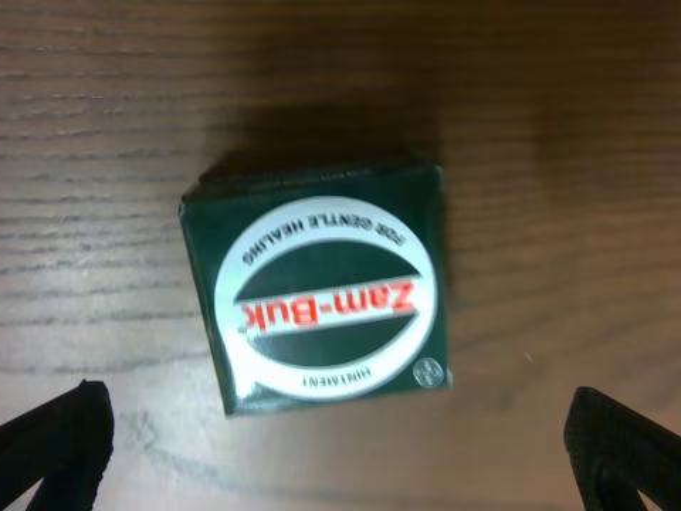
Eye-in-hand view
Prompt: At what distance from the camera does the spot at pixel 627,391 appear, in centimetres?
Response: 17.1 centimetres

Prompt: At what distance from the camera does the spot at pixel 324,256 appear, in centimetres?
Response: 11.1 centimetres

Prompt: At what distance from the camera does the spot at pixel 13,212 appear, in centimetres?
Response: 12.6 centimetres

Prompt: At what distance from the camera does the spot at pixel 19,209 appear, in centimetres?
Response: 12.6 centimetres

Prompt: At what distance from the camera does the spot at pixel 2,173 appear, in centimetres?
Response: 12.3 centimetres

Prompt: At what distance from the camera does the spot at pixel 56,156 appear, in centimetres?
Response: 12.3 centimetres

